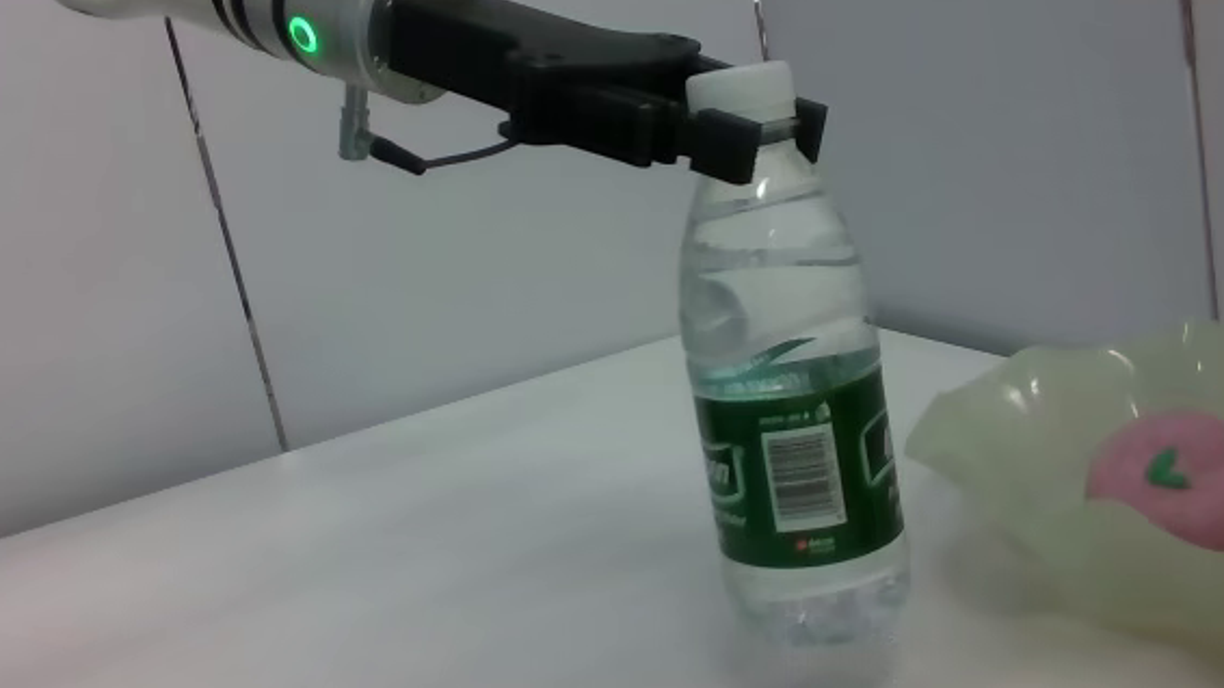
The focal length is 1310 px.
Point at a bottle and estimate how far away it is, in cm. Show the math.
Pixel: (790, 448)
Endpoints: (704, 438), (885, 407)
Apparent span = √((885 − 704)² + (438 − 407)²) = 184 px
Actual span ≈ 5.7 cm
Distance = focal length × actual span / apparent span = 1310 × 5.7 / 184 = 40.6 cm
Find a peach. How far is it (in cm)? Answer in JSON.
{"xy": [1183, 470], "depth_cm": 46.4}
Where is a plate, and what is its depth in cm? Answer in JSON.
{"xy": [1019, 466], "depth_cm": 53.4}
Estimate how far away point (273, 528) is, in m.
0.721
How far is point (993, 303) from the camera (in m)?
0.800
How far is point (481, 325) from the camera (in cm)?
92.0
